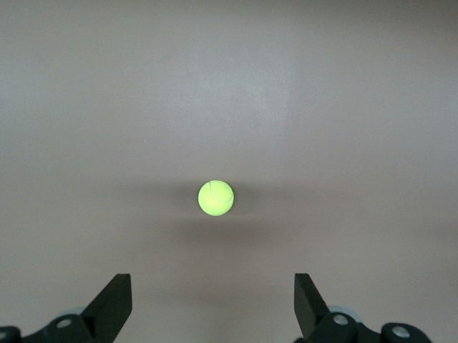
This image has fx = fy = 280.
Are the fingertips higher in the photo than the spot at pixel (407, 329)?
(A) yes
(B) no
(A) yes

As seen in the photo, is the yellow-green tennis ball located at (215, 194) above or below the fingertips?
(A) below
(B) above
(B) above

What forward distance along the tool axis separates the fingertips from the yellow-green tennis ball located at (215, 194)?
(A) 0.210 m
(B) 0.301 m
(B) 0.301 m

